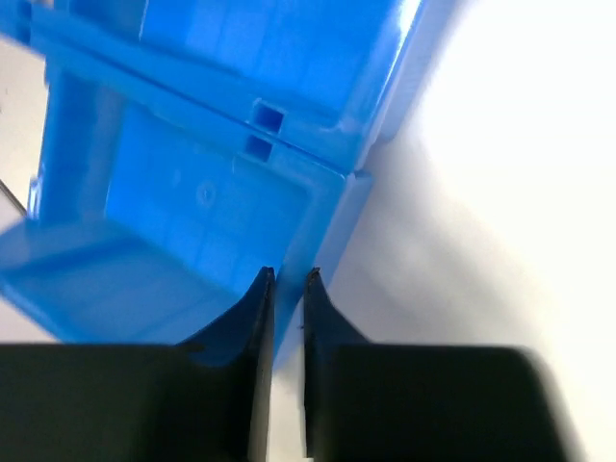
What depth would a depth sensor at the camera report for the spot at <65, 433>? Approx. 2.9 cm.
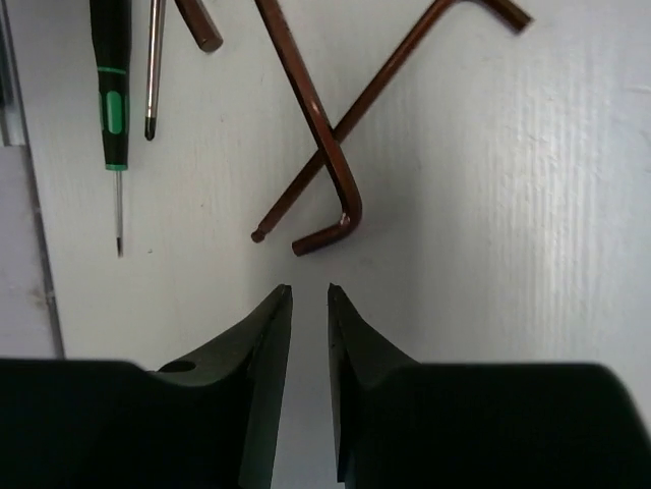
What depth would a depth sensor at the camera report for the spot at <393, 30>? Approx. 16.4 cm.
